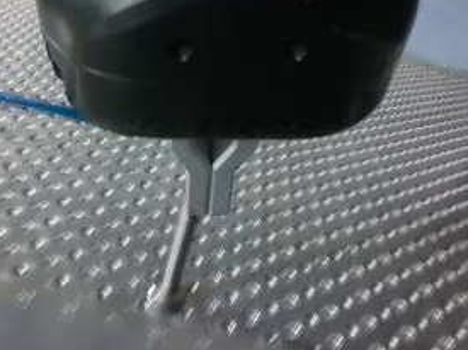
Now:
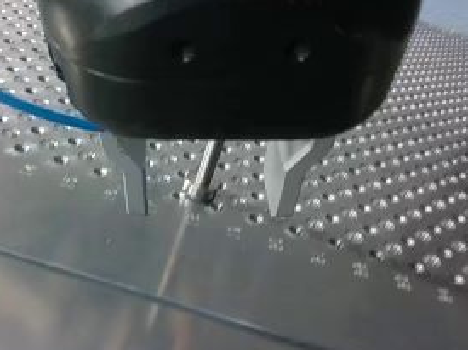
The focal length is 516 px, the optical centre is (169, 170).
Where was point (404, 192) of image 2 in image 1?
[388, 278]
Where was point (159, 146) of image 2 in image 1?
[127, 241]
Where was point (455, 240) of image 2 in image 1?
[442, 334]
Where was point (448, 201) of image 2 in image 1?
[436, 285]
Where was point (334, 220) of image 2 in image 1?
[311, 322]
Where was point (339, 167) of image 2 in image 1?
[320, 250]
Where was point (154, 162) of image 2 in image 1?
[120, 263]
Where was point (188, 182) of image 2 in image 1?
[154, 288]
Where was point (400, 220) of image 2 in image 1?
[384, 314]
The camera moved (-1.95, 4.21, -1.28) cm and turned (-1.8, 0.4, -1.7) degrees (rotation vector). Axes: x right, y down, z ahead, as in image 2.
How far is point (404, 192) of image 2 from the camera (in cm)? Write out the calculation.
Same point in image 1: (388, 278)
Lens distortion: small
With the camera's turn undone = (388, 278) rotated by (1.8, -0.4, 1.7) degrees = (379, 267)
Parallax in y = 267 − 192 = 75 px
Pixels from centre = 267 − 170 = 97 px
Depth = (focal length × move down − pixels from centre × move ahead) / parallax = (516 × 4.21 − 97 × (-1.28)) / 75 = (2172.36 − (-124.16)) / 75 = 2296.52 / 75 = 30.6 cm
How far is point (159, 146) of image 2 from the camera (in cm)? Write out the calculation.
Same point in image 1: (127, 241)
Lens distortion: small
With the camera's turn undone = (127, 241) rotated by (1.8, -0.4, 1.7) degrees = (122, 223)
Parallax in y = 223 − 146 = 77 px
Pixels from centre = 223 − 170 = 53 px
Depth = (focal length × move down − pixels from centre × move ahead) / parallax = (516 × 4.21 − 53 × (-1.28)) / 77 = (2172.36 − (-67.84)) / 77 = 2240.2 / 77 = 29.1 cm
